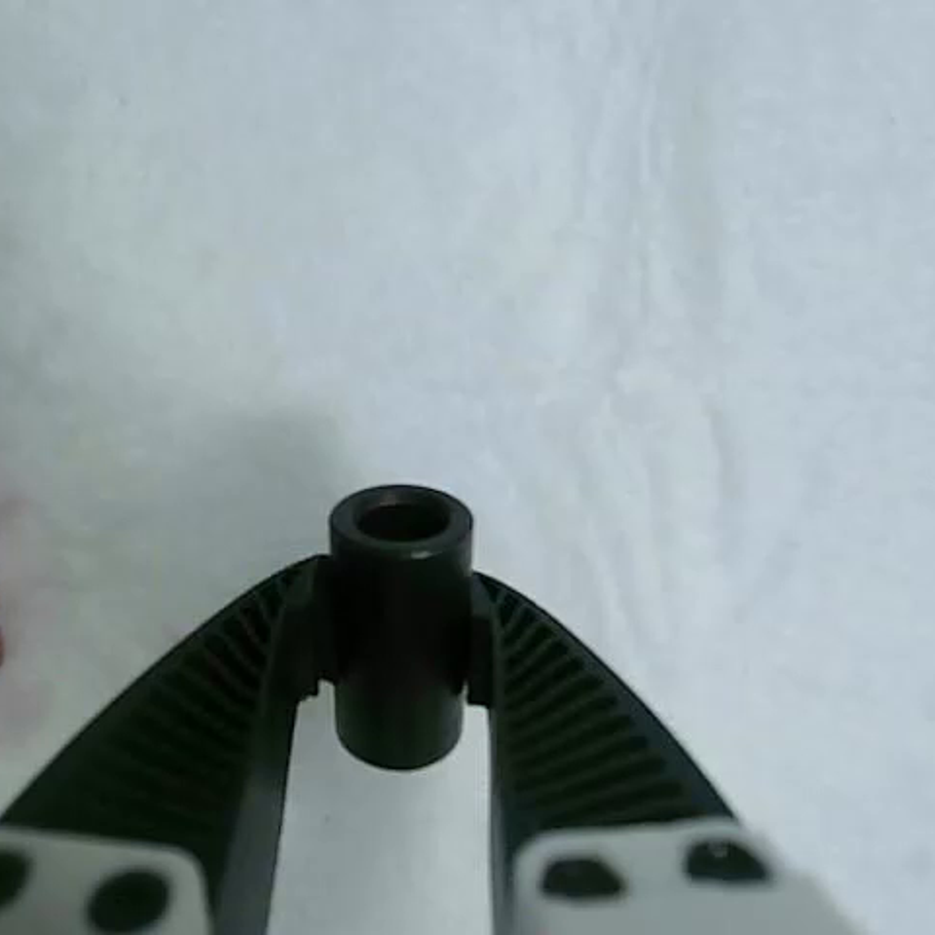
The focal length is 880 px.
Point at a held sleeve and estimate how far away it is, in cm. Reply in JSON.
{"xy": [402, 563], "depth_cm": 11.6}
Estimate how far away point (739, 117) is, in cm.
14.7
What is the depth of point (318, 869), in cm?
15.1
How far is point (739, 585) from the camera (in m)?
0.148
